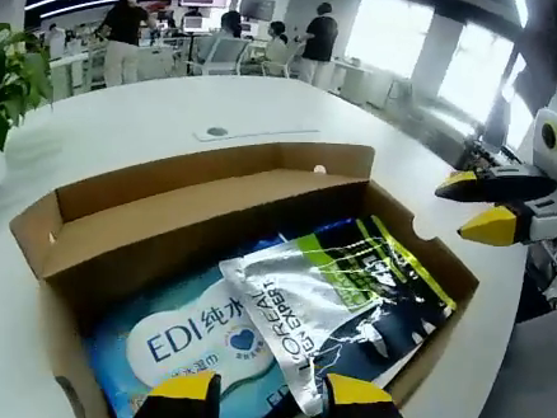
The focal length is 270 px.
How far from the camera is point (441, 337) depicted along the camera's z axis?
149 millimetres

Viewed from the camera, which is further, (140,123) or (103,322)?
(140,123)

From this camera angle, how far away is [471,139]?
2.750 ft

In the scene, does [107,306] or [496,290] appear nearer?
[107,306]

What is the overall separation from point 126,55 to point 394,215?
8.924 feet

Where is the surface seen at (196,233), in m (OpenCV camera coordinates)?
(-0.053, 0.015, 0.169)

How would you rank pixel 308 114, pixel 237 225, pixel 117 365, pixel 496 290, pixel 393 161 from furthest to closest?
pixel 308 114, pixel 393 161, pixel 496 290, pixel 237 225, pixel 117 365

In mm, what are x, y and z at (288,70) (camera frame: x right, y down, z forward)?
(121, -1709, 2970)

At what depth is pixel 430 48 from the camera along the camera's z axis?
130.96 inches

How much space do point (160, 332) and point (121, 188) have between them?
0.176 meters

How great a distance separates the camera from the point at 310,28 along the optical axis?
284.1 centimetres

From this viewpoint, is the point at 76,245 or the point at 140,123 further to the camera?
the point at 140,123

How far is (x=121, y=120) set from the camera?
1.648 ft

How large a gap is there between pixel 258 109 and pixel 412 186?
1.357ft

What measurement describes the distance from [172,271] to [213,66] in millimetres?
2609

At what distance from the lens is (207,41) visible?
2.135 metres

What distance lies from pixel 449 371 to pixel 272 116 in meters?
0.623

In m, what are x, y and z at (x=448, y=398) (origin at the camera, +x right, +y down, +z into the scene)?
(0.171, 0.176, 0.173)

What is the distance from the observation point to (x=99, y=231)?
0.170 m

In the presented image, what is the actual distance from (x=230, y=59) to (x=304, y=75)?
1233 mm

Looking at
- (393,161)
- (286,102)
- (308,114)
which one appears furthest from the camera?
(286,102)

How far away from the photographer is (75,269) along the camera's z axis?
4.67 inches

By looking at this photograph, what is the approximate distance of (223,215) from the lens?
17.6 centimetres
